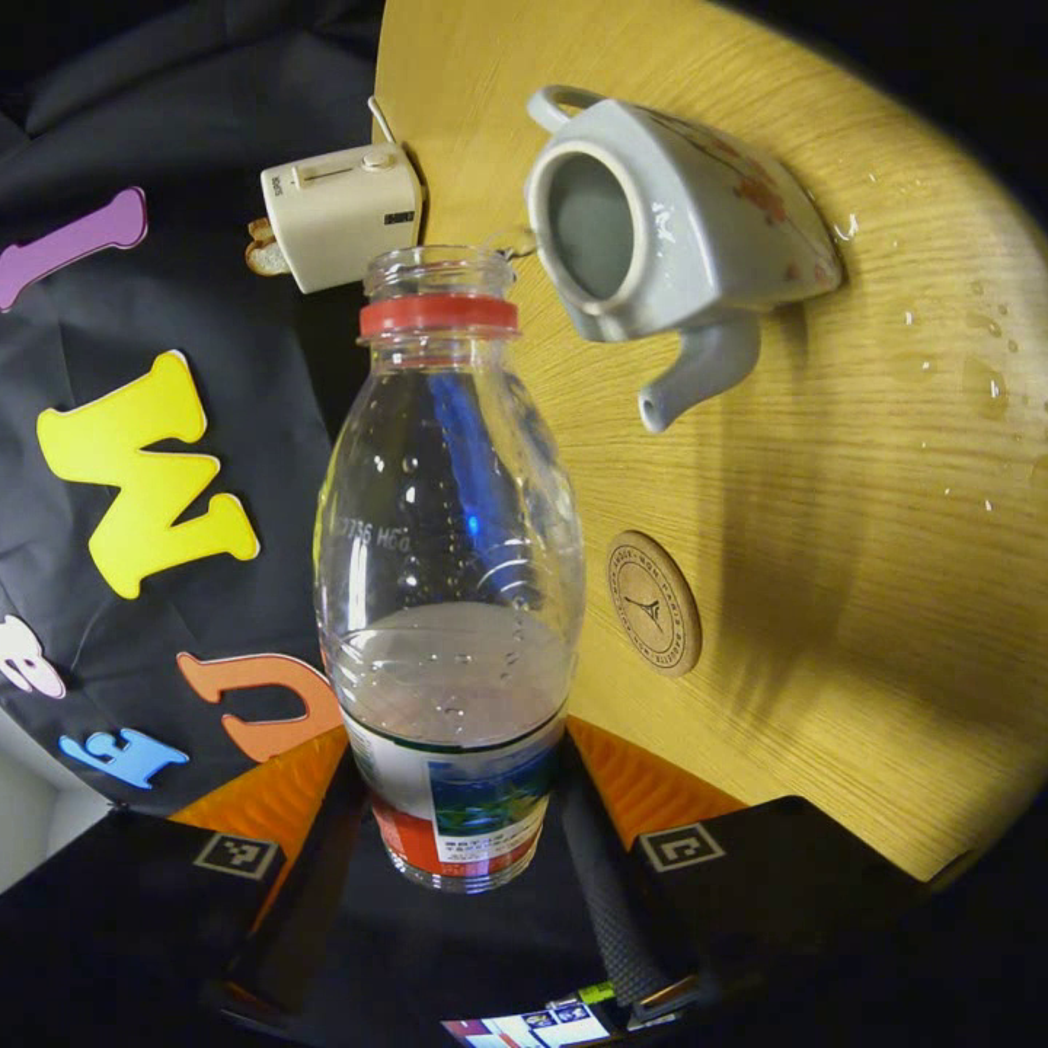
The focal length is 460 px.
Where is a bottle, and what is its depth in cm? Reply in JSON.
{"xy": [449, 533], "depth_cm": 8.2}
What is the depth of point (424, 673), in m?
0.086
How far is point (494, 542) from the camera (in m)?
0.084
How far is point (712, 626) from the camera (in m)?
0.212
